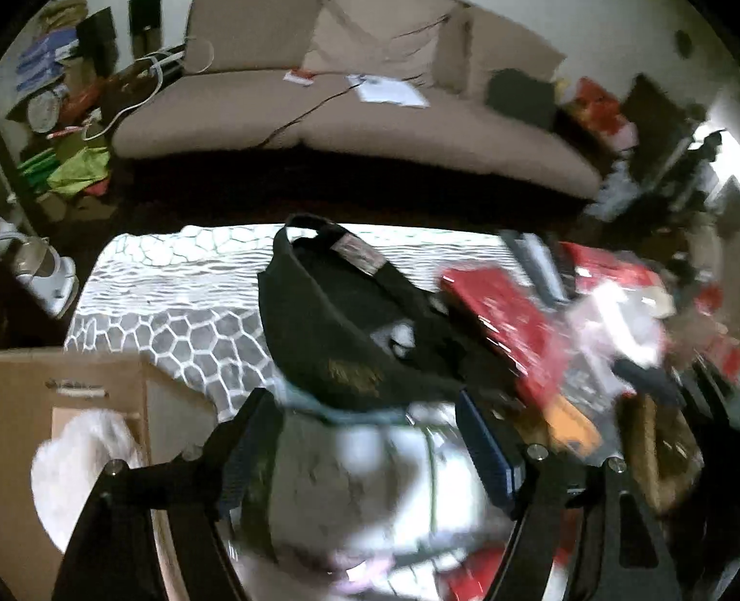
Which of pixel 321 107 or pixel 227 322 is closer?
pixel 227 322

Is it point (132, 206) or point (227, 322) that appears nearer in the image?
point (227, 322)

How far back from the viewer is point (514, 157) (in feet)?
2.651

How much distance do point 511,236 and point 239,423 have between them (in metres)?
0.537

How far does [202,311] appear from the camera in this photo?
0.316 metres

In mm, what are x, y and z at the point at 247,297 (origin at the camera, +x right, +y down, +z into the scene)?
(-146, -5, 338)

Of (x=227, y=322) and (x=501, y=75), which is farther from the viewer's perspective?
(x=501, y=75)

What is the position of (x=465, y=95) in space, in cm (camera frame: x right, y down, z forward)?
(40.4, -87.5, 100.6)

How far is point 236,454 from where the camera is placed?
0.074 metres

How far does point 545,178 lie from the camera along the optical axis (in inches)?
34.30

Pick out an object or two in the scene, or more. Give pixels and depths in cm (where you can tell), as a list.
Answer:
- red packet (502, 310): 30.7 cm
- black cap (338, 329)
- blurred pale bag (347, 475)
- patterned cloth (173, 300): 31.3 cm
- beige sofa (367, 126): 67.1 cm
- cardboard box (9, 378)

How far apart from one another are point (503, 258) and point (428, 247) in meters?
0.141

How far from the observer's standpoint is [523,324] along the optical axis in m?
0.307

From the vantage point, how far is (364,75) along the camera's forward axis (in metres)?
0.857

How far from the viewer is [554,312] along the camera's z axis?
16.66 inches

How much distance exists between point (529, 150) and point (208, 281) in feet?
3.431

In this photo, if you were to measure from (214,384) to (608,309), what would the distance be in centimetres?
52.0

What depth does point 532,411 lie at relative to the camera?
251 mm
